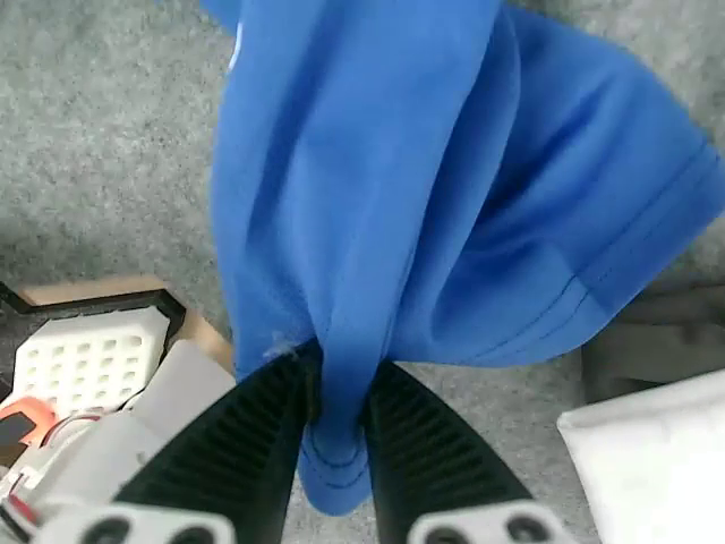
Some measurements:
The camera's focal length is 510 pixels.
How far away does pixel (346, 408) sit from the point where this was shot? A rough figure will do.
Close to 0.13 meters.
Please report the distance between the lens and pixel (13, 37). A rough figure will do.
It's roughly 0.17 meters from the lens.
Can you tell how far pixel (698, 308) is from the camera? A rough figure will do.
Depth: 0.19 meters.
what depth is pixel (162, 79) at
A rough figure will do.
Around 0.18 meters.
Could you figure out which of pixel (573, 456) and pixel (529, 48) is farther away?
Pixel (573, 456) is the more distant one.
I want to know how far pixel (30, 309) is from the camera. A rough figure will do.
Looks like 0.21 meters.
Report the point-to-point distance between pixel (162, 79) and pixel (346, 408). A rough figure will do.
Estimated: 0.13 meters.
